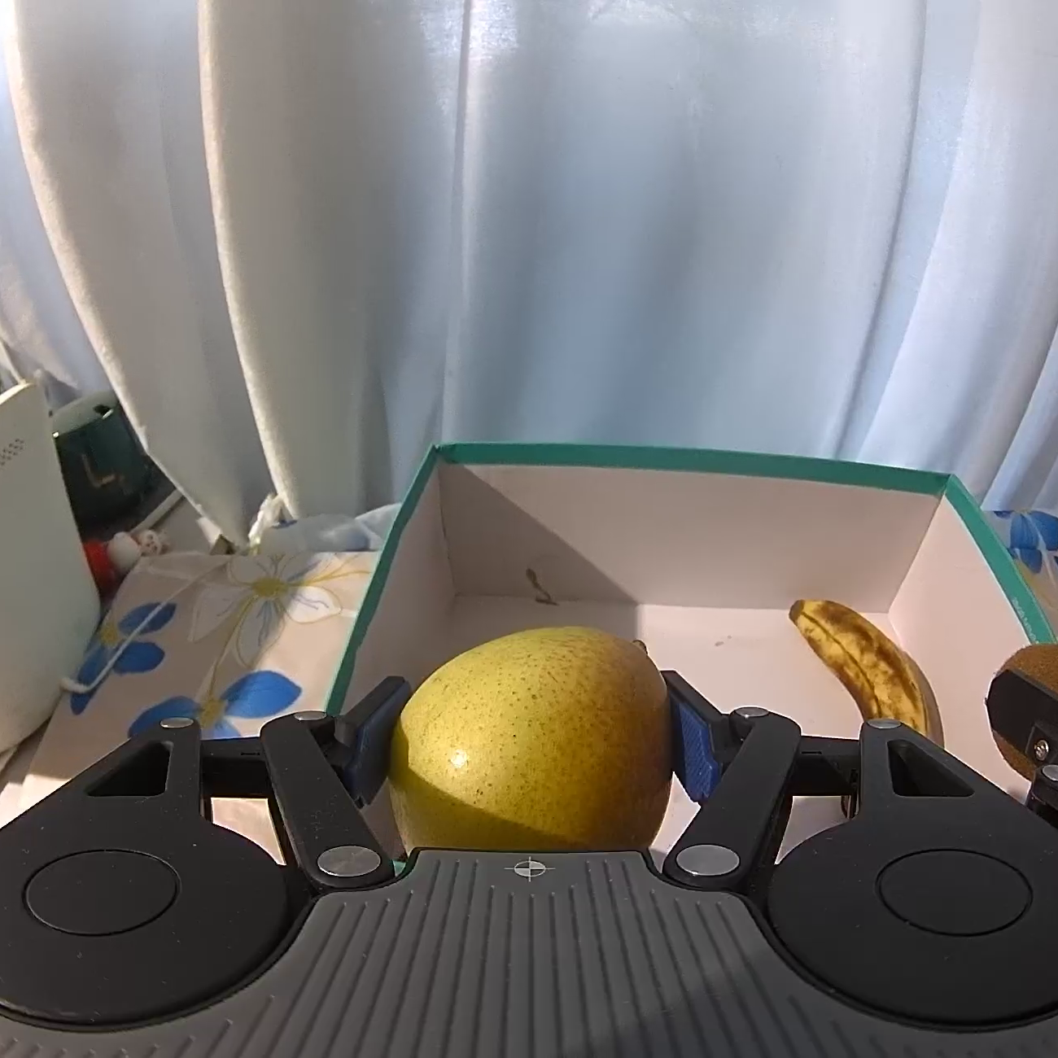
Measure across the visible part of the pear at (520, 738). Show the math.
Physical size: about 5.4 cm
Endpoints: (392, 738), (671, 738)
Size in the image = 671 - 392 = 279 px
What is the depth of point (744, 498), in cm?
30.1
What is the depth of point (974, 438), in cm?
42.1
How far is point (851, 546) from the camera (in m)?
0.311
